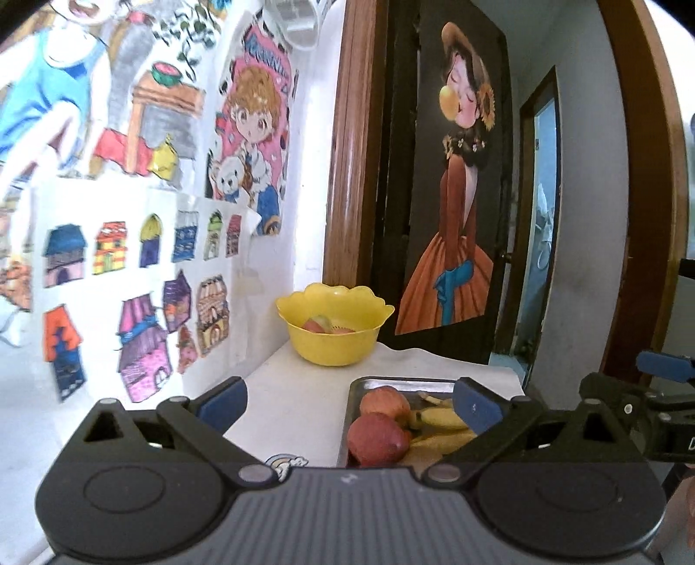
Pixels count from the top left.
Question: What distance separates pixel x=240, y=201 from the camera, in inches?
Answer: Maybe 18.0 inches.

Question: What distance separates pixel x=137, y=141 from the camera, in inches?
Answer: Maybe 9.3 inches.

Question: What distance separates pixel x=218, y=447 from the camera, in inches?
Answer: Maybe 2.7 inches.

Question: What distance separates pixel x=121, y=161 from the camera, in inches?
Answer: Maybe 8.9 inches.

Question: What distance separates pixel x=403, y=385 from the camera, in inches?
Answer: Maybe 20.8 inches.

Question: What distance separates pixel x=292, y=257 from the camera, in inches?
Answer: Maybe 27.7 inches.

Question: Looking at this photo, what's the depth of pixel x=315, y=461, in inches?
Answer: Depth: 13.6 inches.

